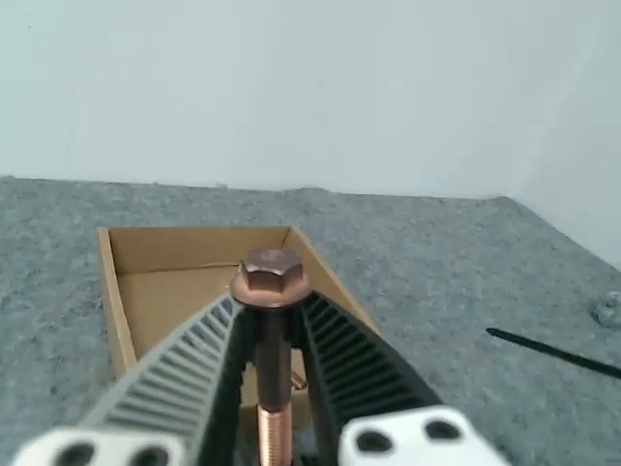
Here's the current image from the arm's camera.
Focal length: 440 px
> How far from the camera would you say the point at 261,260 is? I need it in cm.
approx. 12 centimeters
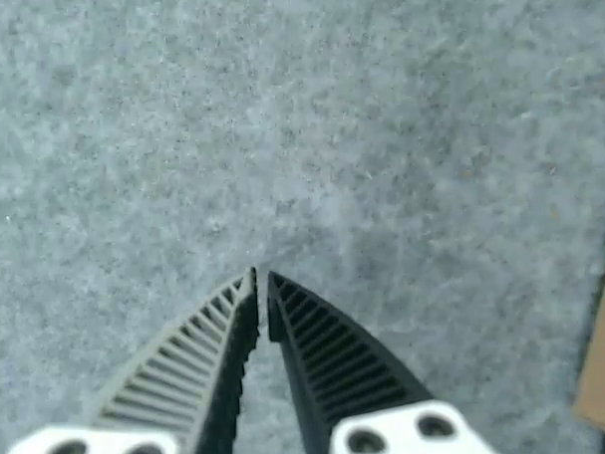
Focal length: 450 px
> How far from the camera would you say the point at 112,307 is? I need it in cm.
approx. 14 centimeters
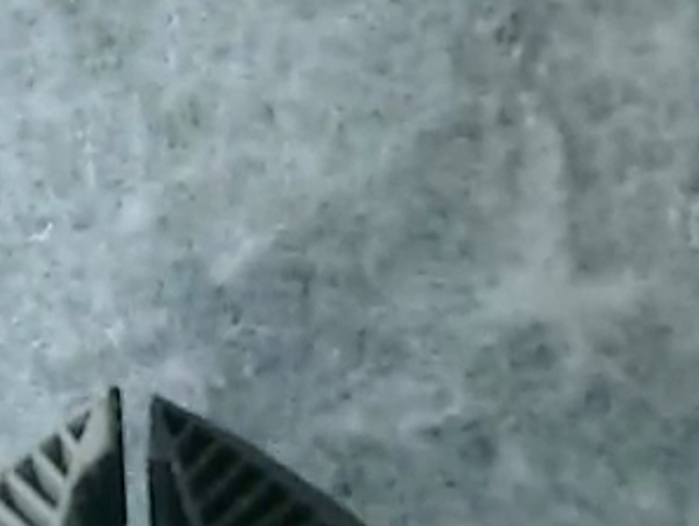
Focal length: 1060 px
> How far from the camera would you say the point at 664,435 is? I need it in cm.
approx. 15 centimeters
